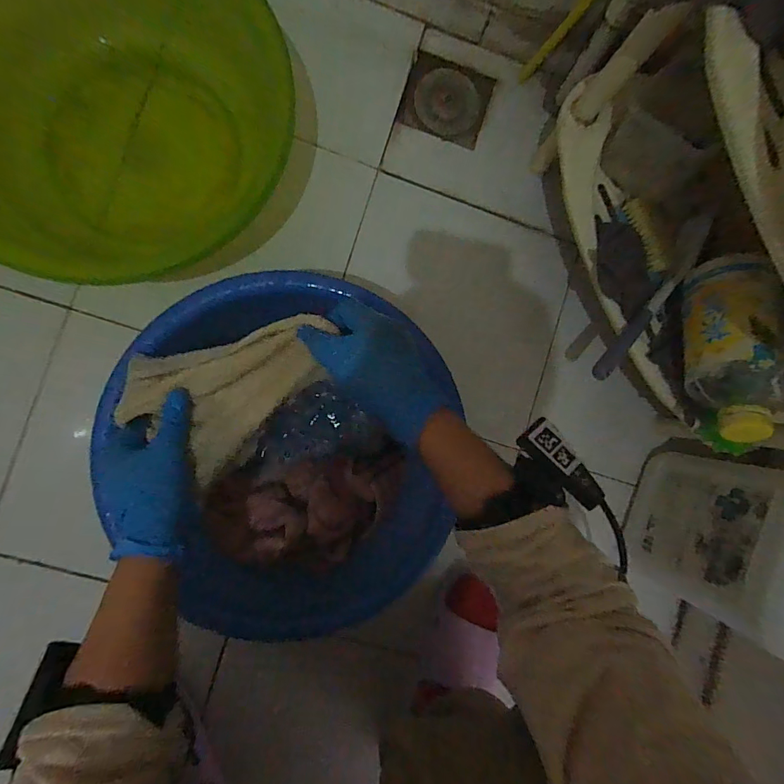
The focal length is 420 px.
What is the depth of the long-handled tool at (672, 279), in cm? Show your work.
Opposite edges: (710, 211), (603, 380)
Real size parallel to the image plane ~ 22.7 cm
Size in the image = sqrt((710 - 603)**2 + (380 - 211)**2) = 200 px
Distance from the camera = focal length * real size / size in the image = 420 * 22.7 / 200 = 47.7 cm
